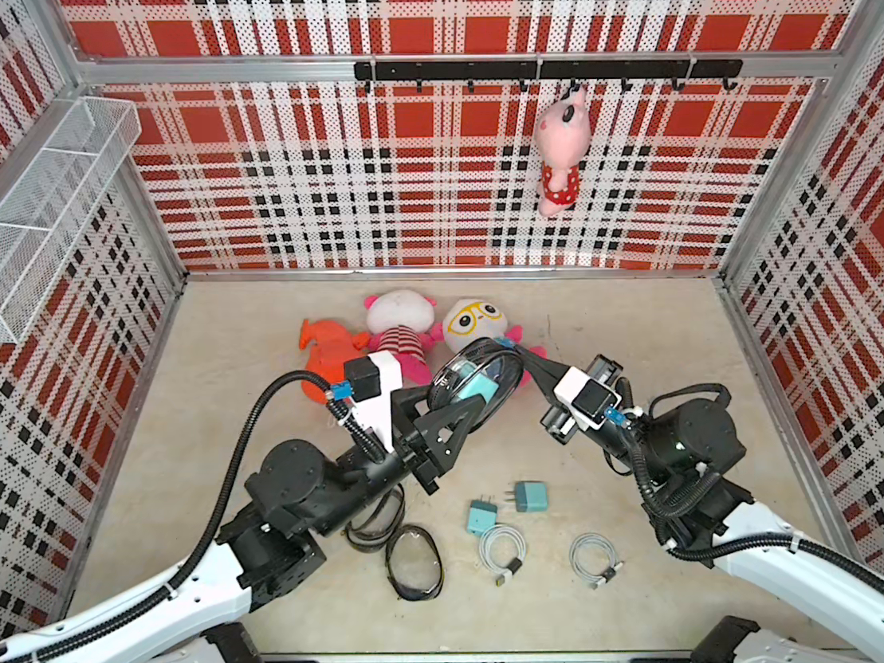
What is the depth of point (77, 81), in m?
0.909
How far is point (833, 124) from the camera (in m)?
0.964
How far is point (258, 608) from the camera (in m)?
0.544
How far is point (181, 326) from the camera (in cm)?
116.9
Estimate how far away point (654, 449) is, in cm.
56.6
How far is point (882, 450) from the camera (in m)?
0.867
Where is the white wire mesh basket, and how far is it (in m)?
(55, 194), 0.813 m
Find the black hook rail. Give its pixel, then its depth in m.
(456, 69), 0.903 m
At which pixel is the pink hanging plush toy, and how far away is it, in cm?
(563, 124), 91.4 cm
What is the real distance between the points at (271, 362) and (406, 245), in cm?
38.0
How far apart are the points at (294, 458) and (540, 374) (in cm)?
26.6
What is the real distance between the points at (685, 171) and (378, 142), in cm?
57.7
